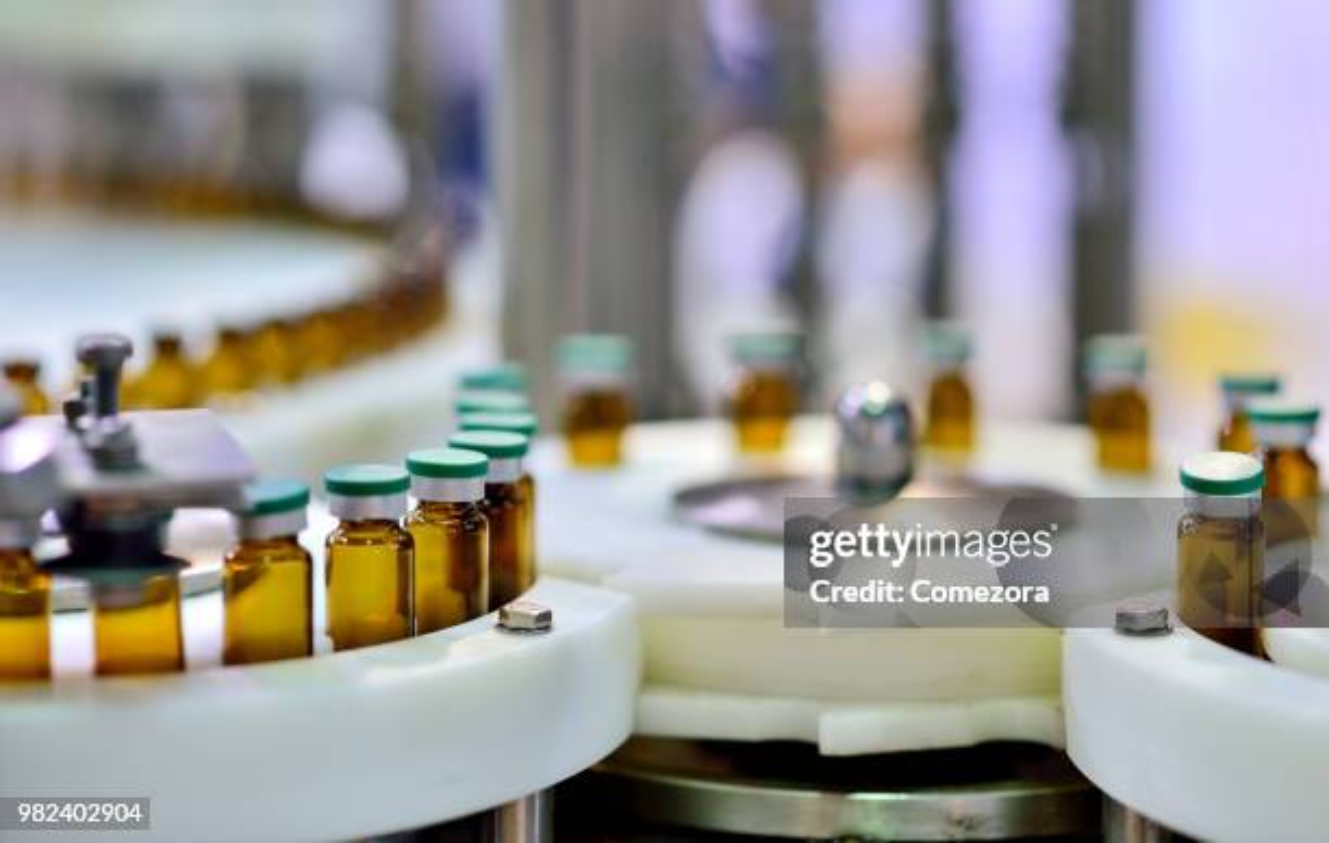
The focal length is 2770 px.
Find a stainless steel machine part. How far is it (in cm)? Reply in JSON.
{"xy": [874, 442], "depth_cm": 81.3}
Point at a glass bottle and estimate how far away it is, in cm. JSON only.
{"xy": [1286, 500], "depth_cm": 73.8}
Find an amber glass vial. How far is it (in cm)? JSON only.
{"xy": [1221, 548], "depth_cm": 66.5}
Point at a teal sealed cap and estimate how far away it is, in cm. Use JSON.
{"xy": [1223, 474], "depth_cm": 65.8}
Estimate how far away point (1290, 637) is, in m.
0.640
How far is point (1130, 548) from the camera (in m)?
0.748
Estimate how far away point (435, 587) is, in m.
0.658
